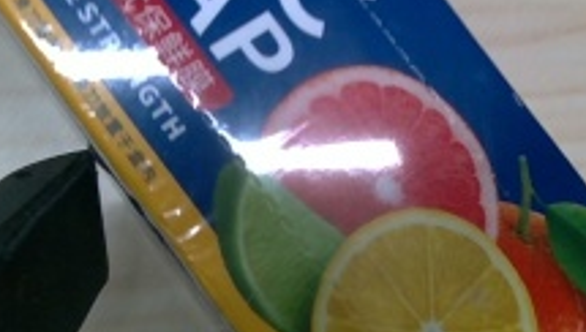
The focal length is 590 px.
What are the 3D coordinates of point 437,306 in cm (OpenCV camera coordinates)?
(1.9, 1.8, 7.7)

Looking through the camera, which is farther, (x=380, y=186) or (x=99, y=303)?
(x=99, y=303)

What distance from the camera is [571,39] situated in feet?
0.492

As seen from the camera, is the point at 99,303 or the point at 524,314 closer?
the point at 524,314

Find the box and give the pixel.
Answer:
(339, 164)

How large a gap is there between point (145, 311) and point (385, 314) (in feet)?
0.195

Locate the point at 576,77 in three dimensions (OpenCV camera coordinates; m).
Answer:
(0.073, -0.023, 0.149)

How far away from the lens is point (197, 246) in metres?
0.077

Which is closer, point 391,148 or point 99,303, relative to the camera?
point 391,148

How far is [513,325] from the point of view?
77 millimetres

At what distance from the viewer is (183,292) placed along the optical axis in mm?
121

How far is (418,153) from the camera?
3.12 inches

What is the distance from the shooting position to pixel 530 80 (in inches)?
5.73

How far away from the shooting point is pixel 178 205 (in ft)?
0.254

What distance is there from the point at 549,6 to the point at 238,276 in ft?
0.388

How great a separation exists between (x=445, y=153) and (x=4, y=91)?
8.9 centimetres

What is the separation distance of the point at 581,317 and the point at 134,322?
81mm

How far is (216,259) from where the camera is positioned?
0.253ft
